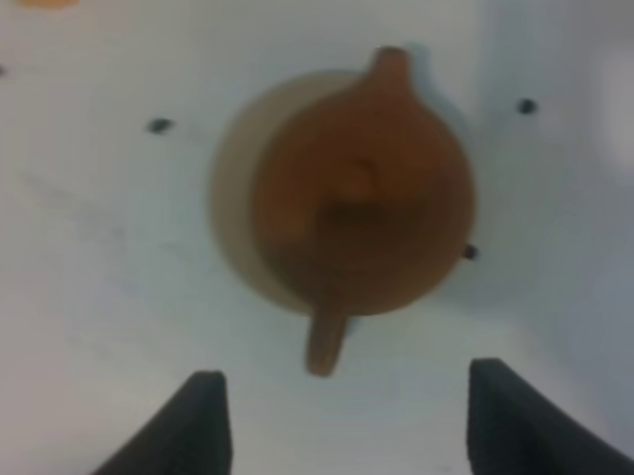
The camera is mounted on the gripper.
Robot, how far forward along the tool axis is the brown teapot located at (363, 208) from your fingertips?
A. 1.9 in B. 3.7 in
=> B
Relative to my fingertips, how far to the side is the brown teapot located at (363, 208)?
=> right by 0.6 in
